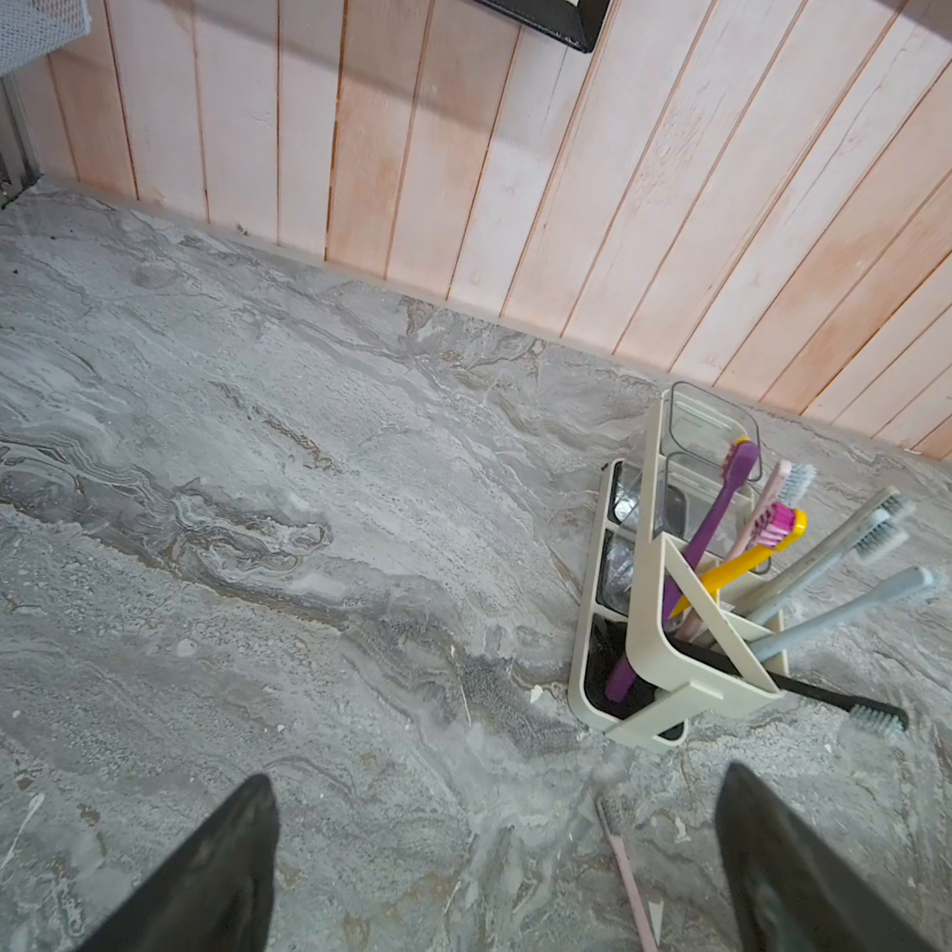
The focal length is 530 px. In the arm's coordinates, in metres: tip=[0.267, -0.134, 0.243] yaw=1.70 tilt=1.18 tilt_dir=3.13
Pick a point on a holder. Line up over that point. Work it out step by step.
Holder: at (646, 609)
Where the gripper would land: (352, 895)
Offset right in the image ≈ 0.129 m
Offset up in the image ≈ 0.115 m
Image right, in the arm's axes = (cos(yaw), sin(yaw)) = (cos(1.70), sin(1.70)) = (-0.129, 0.992)
Image up, in the arm's axes = (-sin(yaw), cos(yaw)) = (-0.992, -0.129)
Move = offset right * image right + offset up * image up = 0.129 * (-0.129, 0.992) + 0.115 * (-0.992, -0.129) = (-0.131, 0.113) m
New position = tip + move = (0.267, -0.134) + (-0.131, 0.113) = (0.136, -0.021) m
Distance to move = sqrt((-0.131)^2 + 0.113^2) = 0.173 m
Lined up before the move (within 0.02 m)? 0.173 >= 0.02, so no
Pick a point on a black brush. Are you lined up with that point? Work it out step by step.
Black brush: at (821, 695)
Where the gripper would land: (352, 895)
Offset right in the image ≈ 0.197 m
Offset up in the image ≈ 0.068 m
Image right, in the arm's axes = (cos(yaw), sin(yaw)) = (cos(1.70), sin(1.70)) = (-0.129, 0.992)
Image up, in the arm's axes = (-sin(yaw), cos(yaw)) = (-0.992, -0.129)
Move = offset right * image right + offset up * image up = 0.197 * (-0.129, 0.992) + 0.068 * (-0.992, -0.129) = (-0.093, 0.187) m
New position = tip + move = (0.267, -0.134) + (-0.093, 0.187) = (0.174, 0.053) m
Distance to move = sqrt((-0.093)^2 + 0.187^2) = 0.209 m
Lined up (within 0.02 m)? 0.209 >= 0.02, so no
